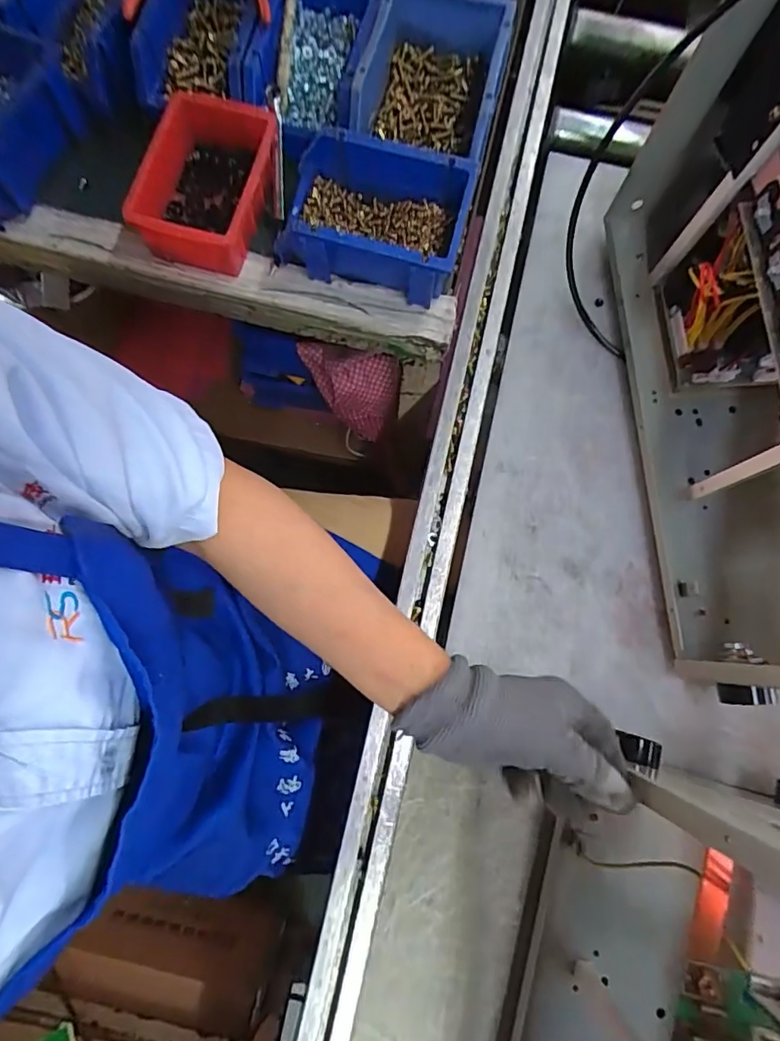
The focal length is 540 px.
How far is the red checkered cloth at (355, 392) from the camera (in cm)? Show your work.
Edge pixels: (303, 364), (400, 364)
Real size: about 12.6 cm
Apparent size = 400 - 303 = 97 px
Distance from the camera = focal length * real size / apparent size = 540 * 12.6 / 97 = 70.1 cm
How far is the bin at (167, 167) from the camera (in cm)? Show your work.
Edge pixels: (229, 100), (176, 263)
Real size: about 15.8 cm
Apparent size = sqrt((229 - 176)^2 + (263 - 100)^2) = 171 px
Distance from the camera = focal length * real size / apparent size = 540 * 15.8 / 171 = 49.9 cm
